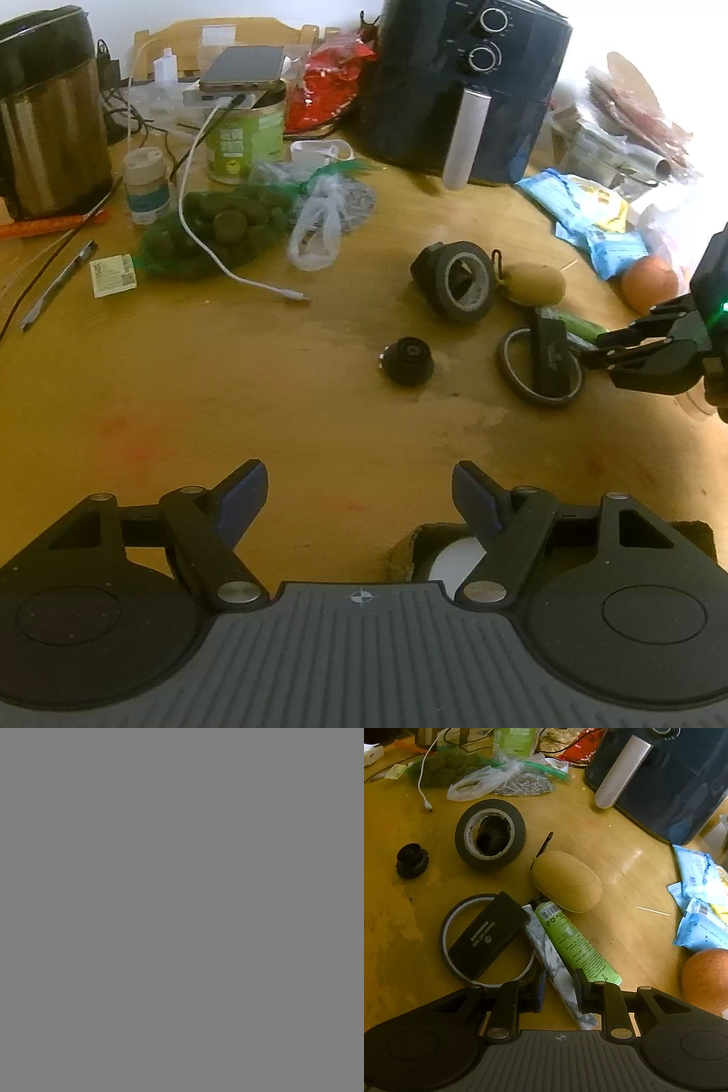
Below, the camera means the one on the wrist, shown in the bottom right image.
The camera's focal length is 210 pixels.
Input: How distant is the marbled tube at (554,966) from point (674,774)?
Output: About 31.9 centimeters
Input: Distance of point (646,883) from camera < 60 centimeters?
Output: Yes
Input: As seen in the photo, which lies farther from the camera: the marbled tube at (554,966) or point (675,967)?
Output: Point (675,967)
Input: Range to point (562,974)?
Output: About 16.2 centimeters
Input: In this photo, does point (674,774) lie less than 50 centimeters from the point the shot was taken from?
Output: Yes
